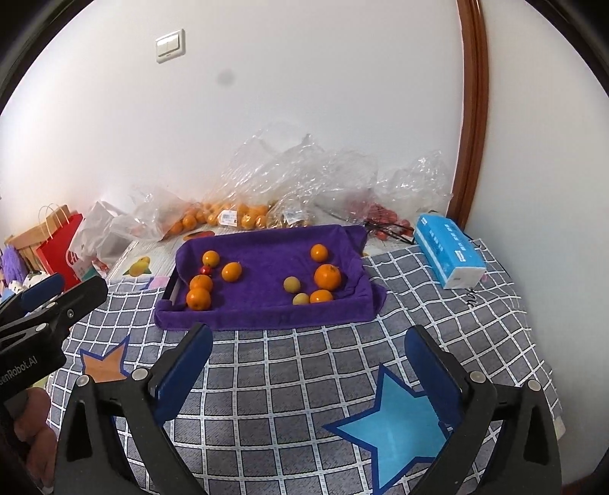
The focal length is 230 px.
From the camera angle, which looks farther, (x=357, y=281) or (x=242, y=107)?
(x=242, y=107)

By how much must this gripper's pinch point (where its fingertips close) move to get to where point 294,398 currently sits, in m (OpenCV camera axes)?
(-0.018, 0.129, 0.114)

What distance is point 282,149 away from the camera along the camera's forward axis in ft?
1.799

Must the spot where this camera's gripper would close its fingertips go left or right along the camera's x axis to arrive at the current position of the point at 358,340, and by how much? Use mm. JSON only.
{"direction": "right", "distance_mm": 67}

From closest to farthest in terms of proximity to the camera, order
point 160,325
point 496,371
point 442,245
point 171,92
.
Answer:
point 496,371 < point 160,325 < point 442,245 < point 171,92

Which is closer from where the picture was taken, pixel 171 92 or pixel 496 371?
pixel 496 371

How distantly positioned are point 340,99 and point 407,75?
195 mm

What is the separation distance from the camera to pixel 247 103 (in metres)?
0.469

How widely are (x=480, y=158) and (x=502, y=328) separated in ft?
1.554

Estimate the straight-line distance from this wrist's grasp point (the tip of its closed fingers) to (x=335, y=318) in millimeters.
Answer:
210

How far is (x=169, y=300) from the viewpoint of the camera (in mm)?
331

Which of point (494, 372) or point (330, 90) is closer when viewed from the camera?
point (494, 372)

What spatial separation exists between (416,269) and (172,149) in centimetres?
67.2

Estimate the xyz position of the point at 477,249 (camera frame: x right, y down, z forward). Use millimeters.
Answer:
(416, -23, 471)

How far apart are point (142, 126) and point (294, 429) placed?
2.536 ft

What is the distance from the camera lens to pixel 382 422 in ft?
0.697

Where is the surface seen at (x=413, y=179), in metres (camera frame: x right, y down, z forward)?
(0.258, -0.199, 0.517)

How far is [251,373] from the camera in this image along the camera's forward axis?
273 mm

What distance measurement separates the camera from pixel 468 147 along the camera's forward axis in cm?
49.1

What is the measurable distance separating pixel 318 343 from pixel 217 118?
56.2 centimetres

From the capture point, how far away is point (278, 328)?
32.8 cm

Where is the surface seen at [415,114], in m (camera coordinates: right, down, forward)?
(0.280, -0.380, 0.486)

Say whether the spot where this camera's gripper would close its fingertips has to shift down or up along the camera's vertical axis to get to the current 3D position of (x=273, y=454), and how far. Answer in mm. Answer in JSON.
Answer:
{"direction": "down", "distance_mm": 177}

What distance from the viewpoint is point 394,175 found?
0.580 metres

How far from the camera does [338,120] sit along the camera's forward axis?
19.93 inches

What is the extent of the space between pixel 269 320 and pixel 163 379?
261 millimetres

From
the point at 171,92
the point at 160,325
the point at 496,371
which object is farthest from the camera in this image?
the point at 171,92
